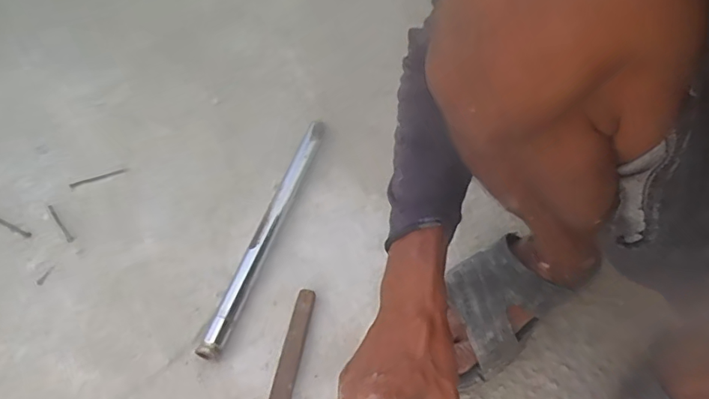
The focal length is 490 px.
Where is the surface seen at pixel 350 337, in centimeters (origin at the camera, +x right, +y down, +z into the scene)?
(-0.5, 15.7, 55.8)

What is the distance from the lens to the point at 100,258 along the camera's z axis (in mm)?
610

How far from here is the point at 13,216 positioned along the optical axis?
2.078 feet

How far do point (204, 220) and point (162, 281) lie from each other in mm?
96

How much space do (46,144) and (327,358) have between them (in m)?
0.519

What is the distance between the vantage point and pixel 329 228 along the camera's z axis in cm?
63.1

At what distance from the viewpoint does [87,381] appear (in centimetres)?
51.9

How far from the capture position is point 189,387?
0.516 m

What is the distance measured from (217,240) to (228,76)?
313 mm

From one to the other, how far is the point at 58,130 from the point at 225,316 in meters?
0.420

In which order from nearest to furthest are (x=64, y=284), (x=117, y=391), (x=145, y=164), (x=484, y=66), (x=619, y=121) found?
(x=484, y=66), (x=619, y=121), (x=117, y=391), (x=64, y=284), (x=145, y=164)

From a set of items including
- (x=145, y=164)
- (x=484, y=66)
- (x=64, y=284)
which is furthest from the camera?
(x=145, y=164)

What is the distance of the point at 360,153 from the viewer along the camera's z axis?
700 mm

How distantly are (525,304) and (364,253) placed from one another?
199 millimetres

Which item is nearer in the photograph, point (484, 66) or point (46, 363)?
point (484, 66)

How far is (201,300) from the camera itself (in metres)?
0.581

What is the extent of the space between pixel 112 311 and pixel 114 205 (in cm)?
15.6

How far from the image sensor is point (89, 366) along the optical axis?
1.737 ft

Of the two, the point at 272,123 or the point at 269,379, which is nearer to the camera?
the point at 269,379

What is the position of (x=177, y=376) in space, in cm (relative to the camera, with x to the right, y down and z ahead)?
(-18.8, 18.8, 52.2)

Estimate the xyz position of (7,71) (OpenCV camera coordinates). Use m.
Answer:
(-0.553, -0.203, 0.779)

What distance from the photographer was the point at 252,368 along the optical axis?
0.530m

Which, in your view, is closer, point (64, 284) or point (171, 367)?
point (171, 367)
